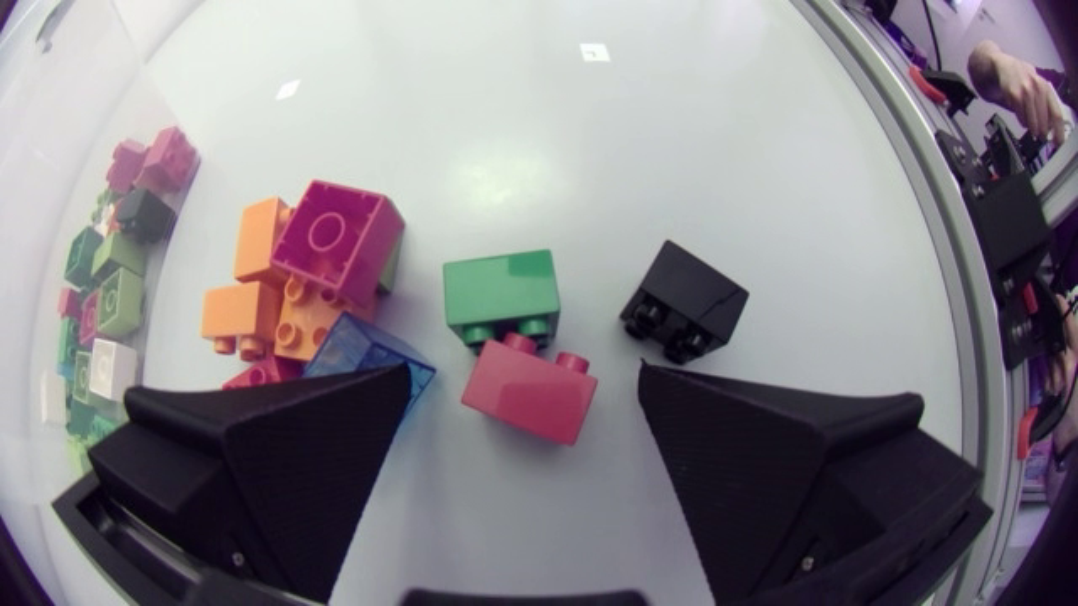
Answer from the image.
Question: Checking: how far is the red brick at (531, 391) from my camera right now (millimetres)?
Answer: Close to 94 mm.

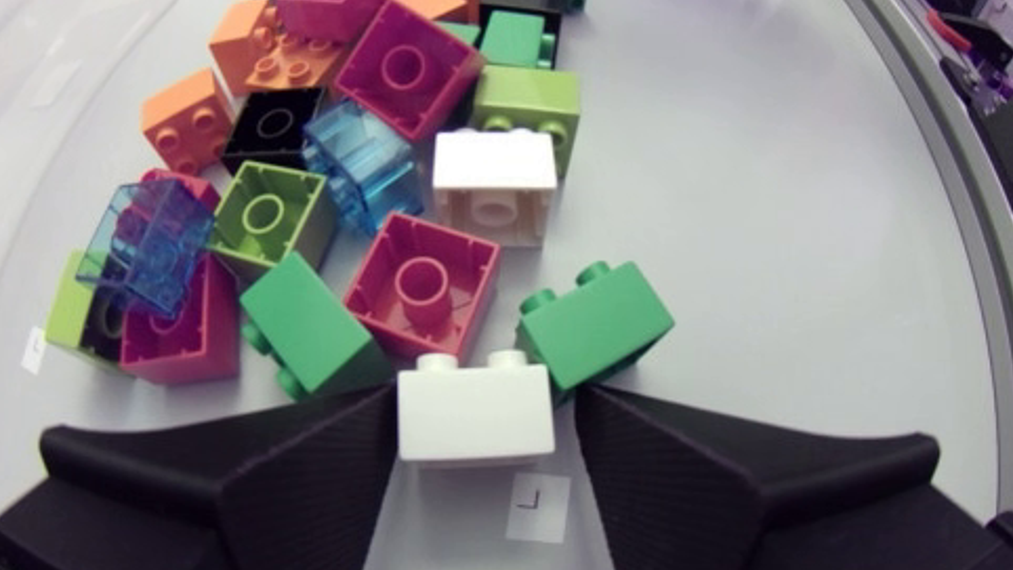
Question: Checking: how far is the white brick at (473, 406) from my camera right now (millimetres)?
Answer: Close to 95 mm.

